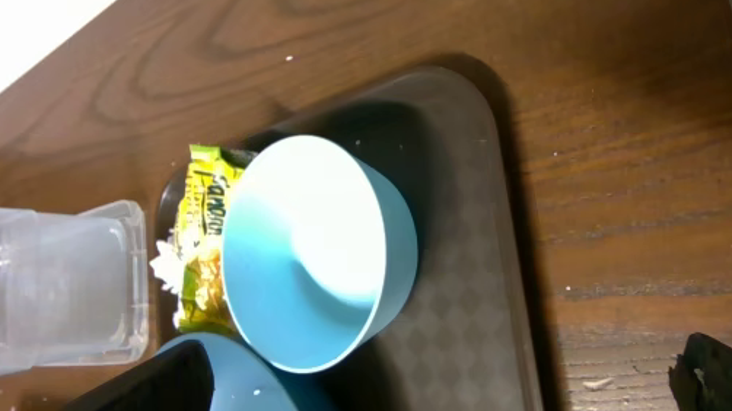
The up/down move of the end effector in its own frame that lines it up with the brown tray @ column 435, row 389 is 5 inches down.
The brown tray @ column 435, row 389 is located 6 inches from the end effector's fingertips.
